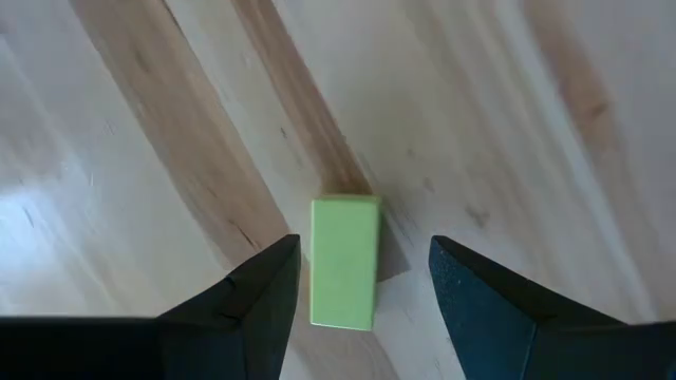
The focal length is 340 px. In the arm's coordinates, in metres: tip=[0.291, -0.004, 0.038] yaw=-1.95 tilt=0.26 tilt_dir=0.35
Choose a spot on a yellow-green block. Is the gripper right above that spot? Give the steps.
Yellow-green block: pixel (345, 262)
Where the gripper would land: (379, 224)
Offset right in the picture ≈ -0.015 m
Offset up in the picture ≈ -0.018 m
Picture right, in the arm's axes = (cos(yaw), sin(yaw)) = (cos(-1.95), sin(-1.95)) = (-0.370, -0.929)
Picture up, in the arm's axes = (-sin(yaw), cos(yaw)) = (0.929, -0.370)
Move = offset right * picture right + offset up * picture up = -0.015 * (-0.370, -0.929) + (-0.018) * (0.929, -0.370) = (-0.011, 0.021) m
Target = tip + move = (0.291, -0.004) + (-0.011, 0.021) = (0.280, 0.017) m
Distance to move = sqrt((-0.011)^2 + 0.021^2) = 0.024 m
Lined up (within 0.02 m)? 0.024 >= 0.02, so no
